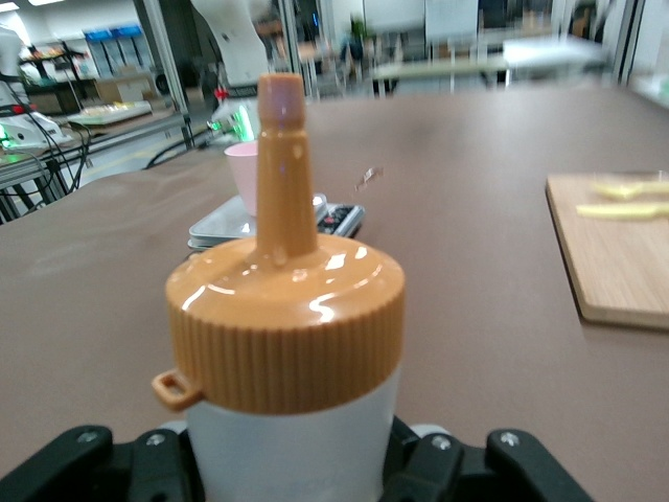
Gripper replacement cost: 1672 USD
Depth of the bottle located at [287, 346] from the viewer? Give it in inches. Roughly is fine. Number only. Answer: 3
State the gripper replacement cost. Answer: 1672 USD
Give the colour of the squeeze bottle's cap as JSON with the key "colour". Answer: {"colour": "orange-brown"}
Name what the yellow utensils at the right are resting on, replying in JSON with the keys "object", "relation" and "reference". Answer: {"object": "yellow utensils", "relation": "on", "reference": "wooden board"}
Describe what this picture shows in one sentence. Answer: A squeeze bottle is held up close by a black gripper over a brown table, with a cup, a small scale-like device and a wooden board with yellow utensils on the table and a robotics lab behind.
